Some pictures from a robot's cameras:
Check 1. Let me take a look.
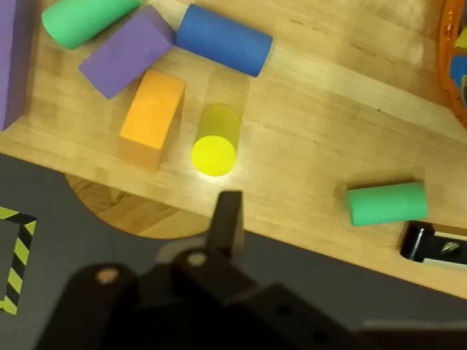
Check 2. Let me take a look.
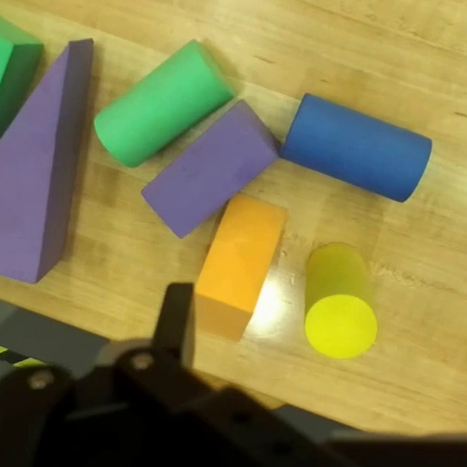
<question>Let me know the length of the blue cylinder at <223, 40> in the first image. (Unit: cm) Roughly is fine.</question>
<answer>around 7 centimetres</answer>
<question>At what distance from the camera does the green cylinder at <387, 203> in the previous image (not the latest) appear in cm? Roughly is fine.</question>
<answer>Approximately 47 centimetres.</answer>
